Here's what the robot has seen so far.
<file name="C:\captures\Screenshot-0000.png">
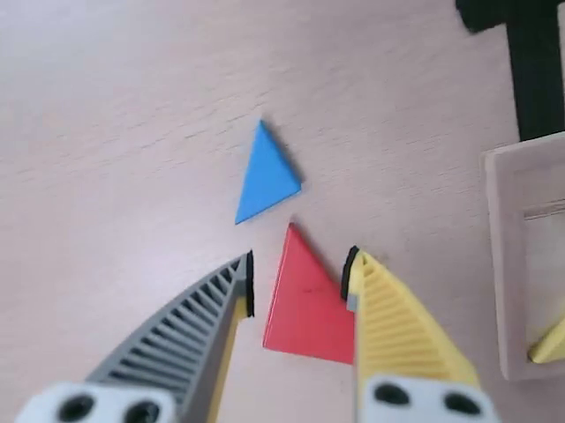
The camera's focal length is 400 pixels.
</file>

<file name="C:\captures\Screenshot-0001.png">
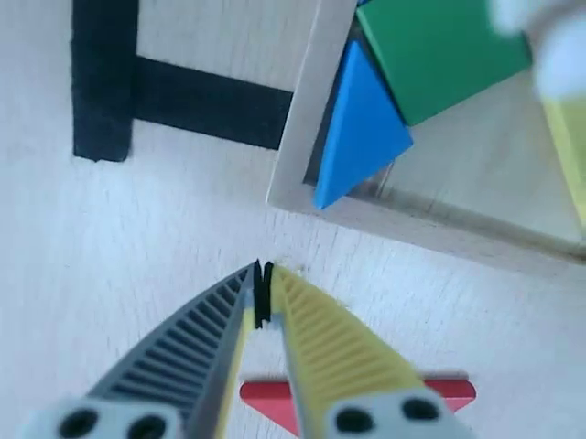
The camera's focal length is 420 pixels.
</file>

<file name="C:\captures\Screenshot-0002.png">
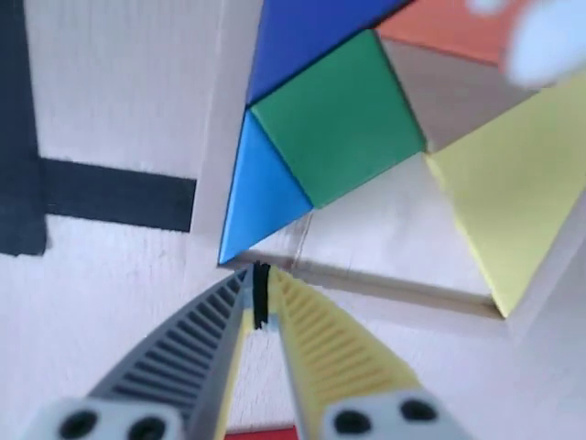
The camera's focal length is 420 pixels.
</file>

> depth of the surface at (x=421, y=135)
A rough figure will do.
11 cm.
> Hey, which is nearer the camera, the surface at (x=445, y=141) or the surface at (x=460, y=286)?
The surface at (x=445, y=141).
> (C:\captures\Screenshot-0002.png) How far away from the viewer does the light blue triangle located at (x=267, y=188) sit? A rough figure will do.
12 cm.
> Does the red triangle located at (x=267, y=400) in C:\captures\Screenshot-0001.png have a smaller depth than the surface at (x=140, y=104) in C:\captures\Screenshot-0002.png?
No.
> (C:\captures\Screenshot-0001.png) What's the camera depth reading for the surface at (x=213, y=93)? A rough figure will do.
13 cm.
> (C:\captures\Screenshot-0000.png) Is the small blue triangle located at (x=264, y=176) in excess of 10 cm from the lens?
Yes.
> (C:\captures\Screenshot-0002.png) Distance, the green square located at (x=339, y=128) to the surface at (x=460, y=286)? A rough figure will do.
7 cm.
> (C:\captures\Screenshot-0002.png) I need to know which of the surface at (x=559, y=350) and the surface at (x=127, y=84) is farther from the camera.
The surface at (x=559, y=350).
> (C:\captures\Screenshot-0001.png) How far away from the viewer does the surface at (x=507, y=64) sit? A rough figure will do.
11 cm.
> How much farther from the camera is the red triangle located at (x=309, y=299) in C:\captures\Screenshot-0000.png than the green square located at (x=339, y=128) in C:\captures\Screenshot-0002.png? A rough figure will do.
8 cm.
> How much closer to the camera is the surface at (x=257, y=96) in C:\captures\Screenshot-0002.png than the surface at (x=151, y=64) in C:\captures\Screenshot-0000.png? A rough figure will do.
5 cm.
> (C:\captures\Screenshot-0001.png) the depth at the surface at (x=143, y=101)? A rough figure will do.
13 cm.
